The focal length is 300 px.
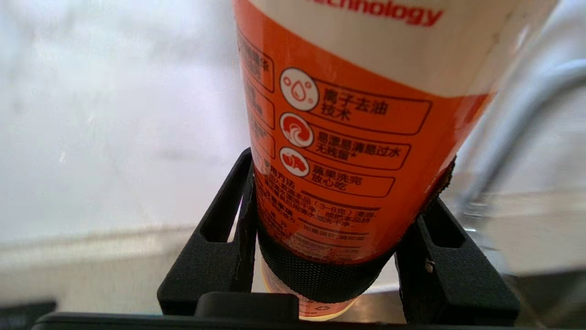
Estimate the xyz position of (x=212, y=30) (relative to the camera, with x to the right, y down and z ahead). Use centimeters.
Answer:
(-6.2, -10.6, 23.1)

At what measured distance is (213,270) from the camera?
0.066m

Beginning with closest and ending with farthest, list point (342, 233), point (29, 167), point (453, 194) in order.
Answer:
point (342, 233) < point (29, 167) < point (453, 194)

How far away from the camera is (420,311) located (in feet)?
0.240

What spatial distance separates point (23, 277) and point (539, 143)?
647mm

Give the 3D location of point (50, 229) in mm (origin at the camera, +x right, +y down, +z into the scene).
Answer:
(-284, 72, 347)

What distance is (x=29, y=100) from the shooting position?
0.808 feet

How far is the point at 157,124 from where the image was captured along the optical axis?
275 mm

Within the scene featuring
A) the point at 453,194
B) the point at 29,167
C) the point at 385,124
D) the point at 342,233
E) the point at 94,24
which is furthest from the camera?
the point at 453,194

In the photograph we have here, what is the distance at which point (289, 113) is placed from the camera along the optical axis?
5.1 centimetres

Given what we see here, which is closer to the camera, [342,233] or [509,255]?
[342,233]

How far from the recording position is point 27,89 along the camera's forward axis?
24.2 centimetres

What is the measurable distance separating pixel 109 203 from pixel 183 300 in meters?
0.329

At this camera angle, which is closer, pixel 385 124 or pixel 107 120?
pixel 385 124

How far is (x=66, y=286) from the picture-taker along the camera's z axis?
1.190 ft

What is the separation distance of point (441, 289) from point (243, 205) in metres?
0.053

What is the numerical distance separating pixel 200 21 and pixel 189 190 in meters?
0.182

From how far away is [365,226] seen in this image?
0.210 ft

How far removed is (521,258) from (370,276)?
0.436 m

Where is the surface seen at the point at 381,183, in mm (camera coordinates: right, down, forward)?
(16, 3, 55)

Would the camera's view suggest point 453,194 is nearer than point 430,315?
No

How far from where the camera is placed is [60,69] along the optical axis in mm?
234

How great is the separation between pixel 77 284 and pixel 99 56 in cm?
29.1
